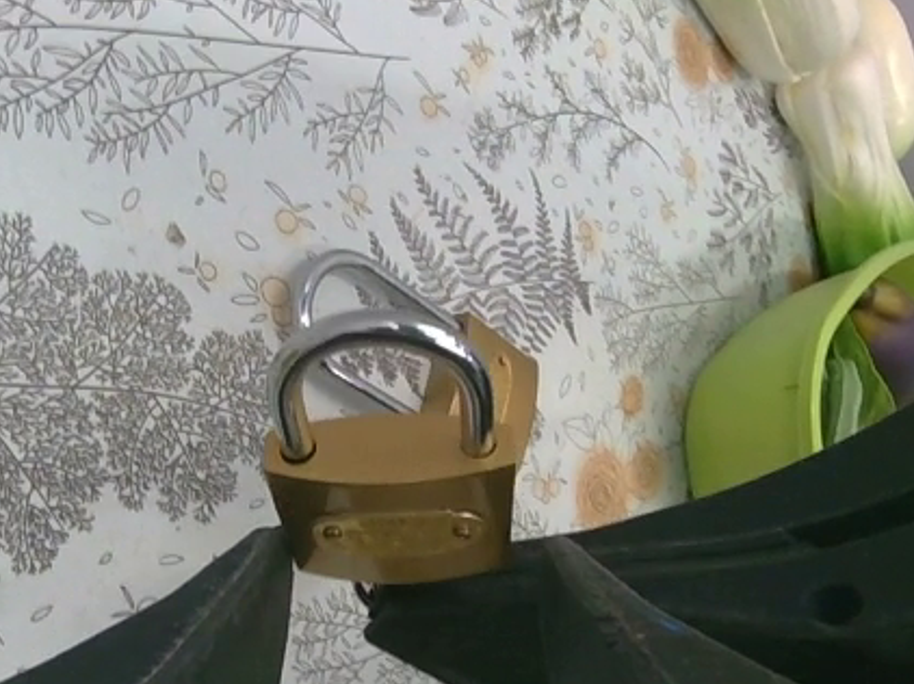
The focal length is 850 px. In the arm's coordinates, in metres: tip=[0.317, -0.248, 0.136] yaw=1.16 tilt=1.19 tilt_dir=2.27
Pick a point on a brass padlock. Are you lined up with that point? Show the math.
Brass padlock: pixel (388, 492)
Where the gripper would land, going straight down: (412, 554)
Gap right in the picture ~ -0.012 m
Gap up in the picture ~ 0.010 m
Picture right, in the arm's axes = (cos(yaw), sin(yaw)) = (cos(1.16), sin(1.16)) = (0.399, 0.917)
Picture up, in the arm's axes = (-sin(yaw), cos(yaw)) = (-0.917, 0.399)
Move = gap right * picture right + gap up * picture up = -0.012 * (0.399, 0.917) + 0.010 * (-0.917, 0.399) = (-0.014, -0.007) m
Target = tip + move = (0.317, -0.248) + (-0.014, -0.007) = (0.303, -0.255) m
Distance to move = sqrt((-0.014)**2 + (-0.007)**2) = 0.016 m
Lined up (within 0.02 m)? 0.016 < 0.02, so yes
